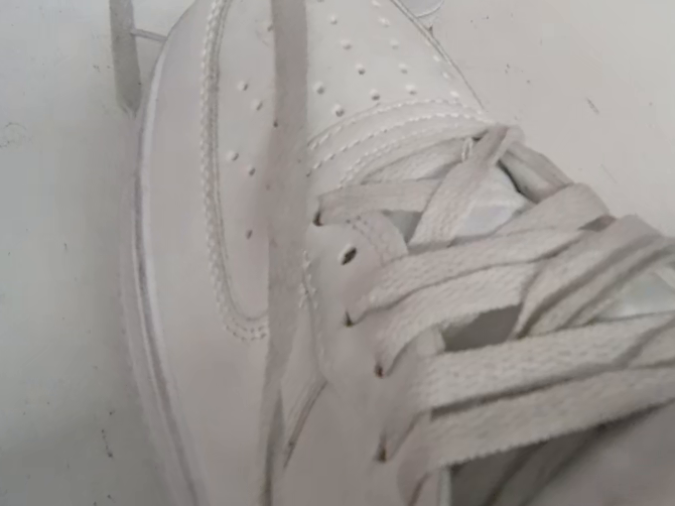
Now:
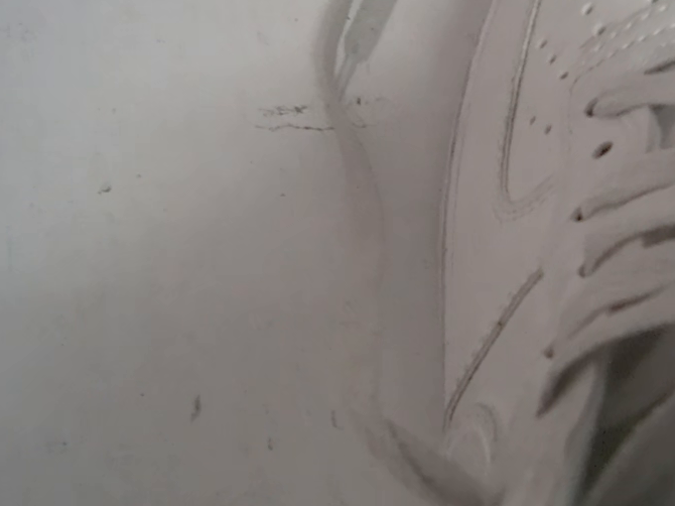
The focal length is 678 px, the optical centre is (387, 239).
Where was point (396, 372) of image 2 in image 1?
[40, 339]
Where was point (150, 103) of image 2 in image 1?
out of view
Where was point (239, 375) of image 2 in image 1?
out of view
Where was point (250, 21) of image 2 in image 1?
out of view
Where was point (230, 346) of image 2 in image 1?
out of view
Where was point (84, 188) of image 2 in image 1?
out of view
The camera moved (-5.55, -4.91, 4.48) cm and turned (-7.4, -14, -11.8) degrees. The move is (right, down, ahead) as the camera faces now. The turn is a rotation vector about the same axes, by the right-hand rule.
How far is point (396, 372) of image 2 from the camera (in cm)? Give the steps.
Match in image 1: (40, 339)
Lens distortion: small, but non-square pixels can throw off triangulation
Depth ≈ 17.9 cm
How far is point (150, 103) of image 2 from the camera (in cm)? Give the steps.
Match in image 1: out of view, so can't triangulate
Depth ≈ 18.8 cm
